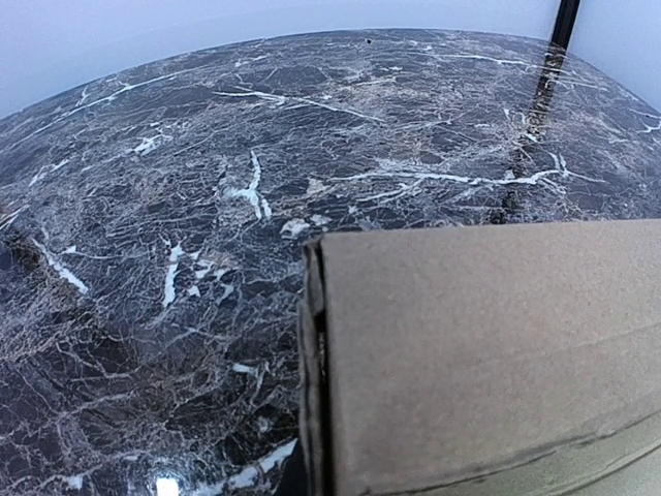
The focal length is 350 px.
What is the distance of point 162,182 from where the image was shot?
222 mm

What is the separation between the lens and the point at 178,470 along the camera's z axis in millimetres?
111

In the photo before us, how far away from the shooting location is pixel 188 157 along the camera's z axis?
24.0 cm

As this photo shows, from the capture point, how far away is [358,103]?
0.28 m

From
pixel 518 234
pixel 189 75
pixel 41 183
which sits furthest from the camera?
pixel 189 75

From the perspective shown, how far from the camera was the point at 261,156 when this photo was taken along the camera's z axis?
236 mm

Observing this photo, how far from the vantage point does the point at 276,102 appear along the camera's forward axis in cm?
28.9

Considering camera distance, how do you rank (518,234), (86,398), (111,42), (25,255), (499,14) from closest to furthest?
1. (518,234)
2. (86,398)
3. (25,255)
4. (111,42)
5. (499,14)

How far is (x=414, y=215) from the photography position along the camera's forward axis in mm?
197

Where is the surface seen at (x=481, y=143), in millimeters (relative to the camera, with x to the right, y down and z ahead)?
(125, -83, 249)

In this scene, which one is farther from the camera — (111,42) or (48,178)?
(111,42)

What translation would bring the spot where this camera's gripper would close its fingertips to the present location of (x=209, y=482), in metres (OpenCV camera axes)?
(-0.045, 0.034, 0.017)

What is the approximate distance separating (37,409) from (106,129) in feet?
0.85

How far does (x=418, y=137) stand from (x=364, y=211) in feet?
0.31

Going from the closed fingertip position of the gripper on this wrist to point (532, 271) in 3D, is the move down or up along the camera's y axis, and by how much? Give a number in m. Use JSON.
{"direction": "up", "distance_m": 0.050}

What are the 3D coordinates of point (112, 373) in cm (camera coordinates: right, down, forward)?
(-9.6, 5.7, 13.7)

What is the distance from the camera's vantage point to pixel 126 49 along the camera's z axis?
397 millimetres

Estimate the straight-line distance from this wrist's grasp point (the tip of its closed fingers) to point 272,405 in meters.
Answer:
0.04

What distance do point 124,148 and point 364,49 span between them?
0.990 feet

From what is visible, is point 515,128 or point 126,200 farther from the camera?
point 515,128

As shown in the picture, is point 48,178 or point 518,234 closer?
point 518,234

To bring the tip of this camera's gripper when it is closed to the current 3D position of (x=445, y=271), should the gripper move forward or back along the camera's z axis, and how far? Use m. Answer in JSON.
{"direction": "back", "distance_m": 0.033}

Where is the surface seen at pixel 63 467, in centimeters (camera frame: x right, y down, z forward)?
(-11.3, 9.5, 10.5)

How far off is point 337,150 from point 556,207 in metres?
0.16

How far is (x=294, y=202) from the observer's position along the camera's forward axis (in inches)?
8.08

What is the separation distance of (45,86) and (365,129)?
0.49 meters

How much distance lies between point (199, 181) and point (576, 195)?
26.7 cm
